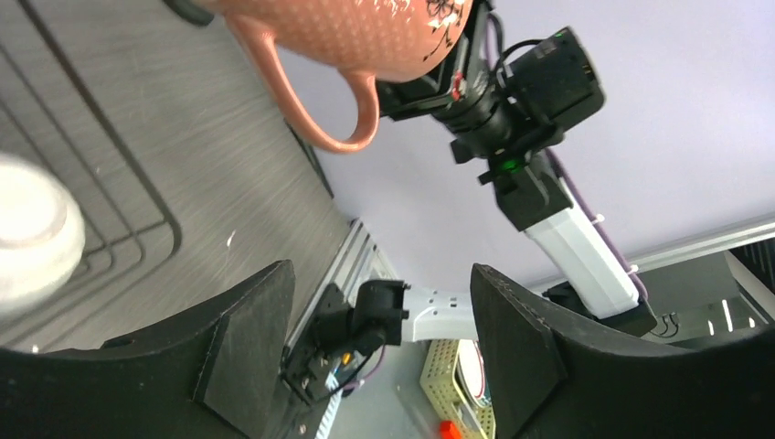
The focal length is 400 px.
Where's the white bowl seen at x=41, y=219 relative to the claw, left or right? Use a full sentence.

The white bowl seen at x=41, y=219 is positioned to the gripper's left.

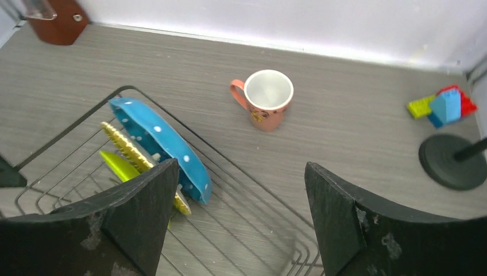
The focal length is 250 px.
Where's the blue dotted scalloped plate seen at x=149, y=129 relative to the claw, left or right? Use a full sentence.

The blue dotted scalloped plate seen at x=149, y=129 is positioned to the gripper's left.

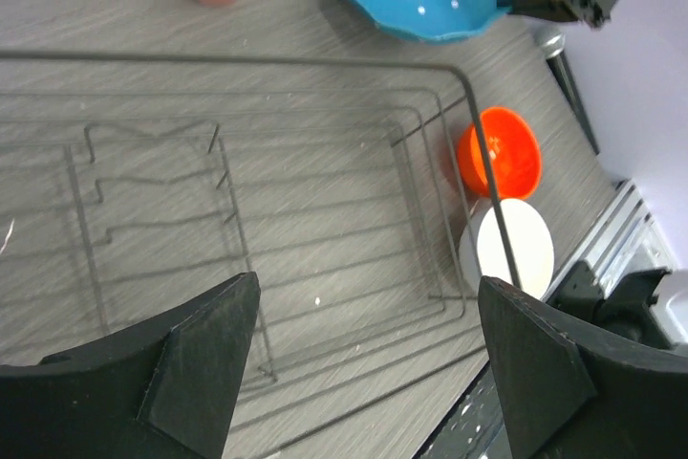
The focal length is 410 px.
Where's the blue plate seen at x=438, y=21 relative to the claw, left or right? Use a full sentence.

The blue plate seen at x=438, y=21 is positioned to the gripper's right.

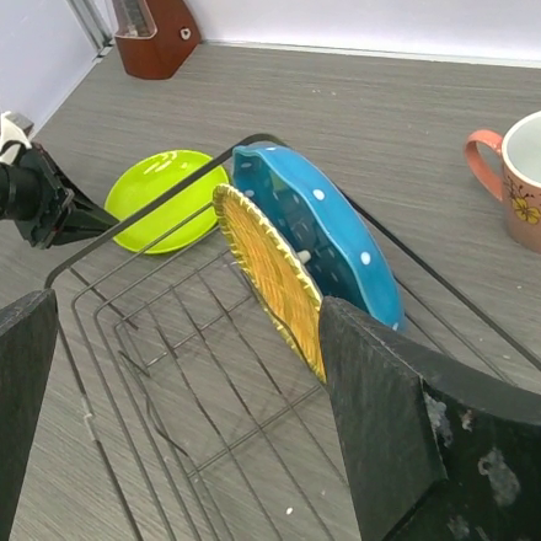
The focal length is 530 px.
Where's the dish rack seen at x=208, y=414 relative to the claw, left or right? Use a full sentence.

The dish rack seen at x=208, y=414 is positioned to the gripper's right.

